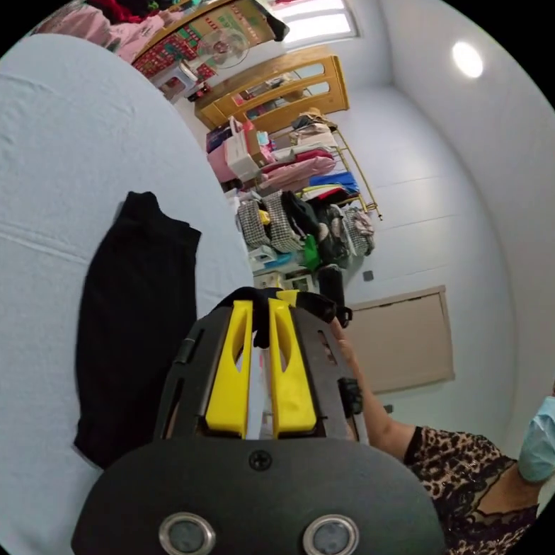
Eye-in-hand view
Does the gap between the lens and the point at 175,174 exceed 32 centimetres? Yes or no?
yes
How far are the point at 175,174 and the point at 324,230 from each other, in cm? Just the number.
151.0
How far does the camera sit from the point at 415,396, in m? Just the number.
1.622
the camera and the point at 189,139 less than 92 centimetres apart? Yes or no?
yes
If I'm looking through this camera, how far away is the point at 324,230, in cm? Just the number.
176.0
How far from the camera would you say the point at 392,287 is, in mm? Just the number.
1972
